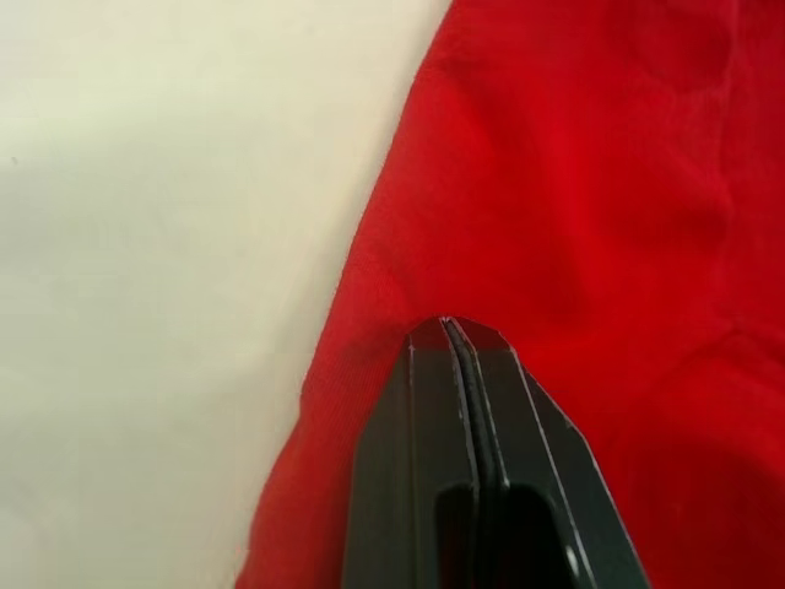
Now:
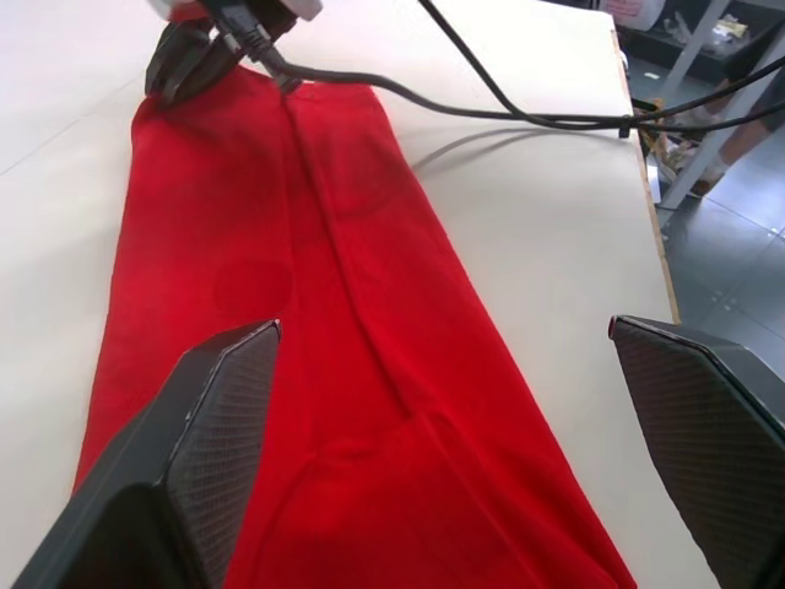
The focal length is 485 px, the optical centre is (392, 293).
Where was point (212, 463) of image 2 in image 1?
on the gripper
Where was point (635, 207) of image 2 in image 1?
out of view
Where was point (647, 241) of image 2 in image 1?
out of view
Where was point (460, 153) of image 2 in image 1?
out of view
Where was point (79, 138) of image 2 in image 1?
out of view
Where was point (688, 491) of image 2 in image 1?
on the gripper
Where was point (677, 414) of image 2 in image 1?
on the gripper
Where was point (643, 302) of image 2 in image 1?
out of view
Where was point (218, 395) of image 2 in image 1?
on the gripper
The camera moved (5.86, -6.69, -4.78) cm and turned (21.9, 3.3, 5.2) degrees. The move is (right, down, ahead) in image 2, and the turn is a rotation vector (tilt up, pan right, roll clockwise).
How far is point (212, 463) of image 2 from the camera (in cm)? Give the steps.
In image 1: it moves with the camera, so can't triangulate
Depth ≈ 6.5 cm
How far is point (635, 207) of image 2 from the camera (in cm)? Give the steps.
In image 1: out of view, so can't triangulate
Depth ≈ 30.2 cm
